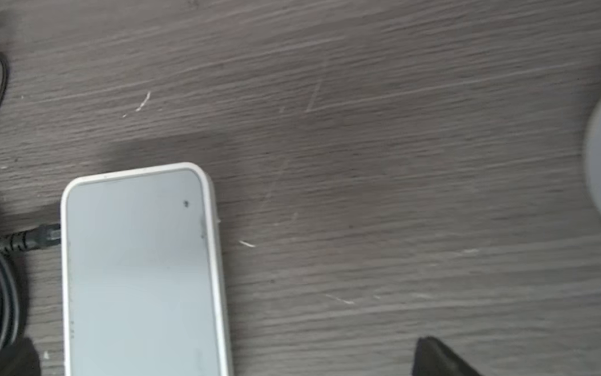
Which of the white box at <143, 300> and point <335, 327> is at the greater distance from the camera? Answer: Point <335, 327>
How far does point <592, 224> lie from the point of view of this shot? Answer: Roughly 19.0 cm
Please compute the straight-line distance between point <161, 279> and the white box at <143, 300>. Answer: Roughly 1.1 cm
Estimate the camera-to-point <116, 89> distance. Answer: Roughly 19.3 cm
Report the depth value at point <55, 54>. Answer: Roughly 19.4 cm
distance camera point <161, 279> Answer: Roughly 16.3 cm
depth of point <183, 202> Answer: Roughly 16.7 cm
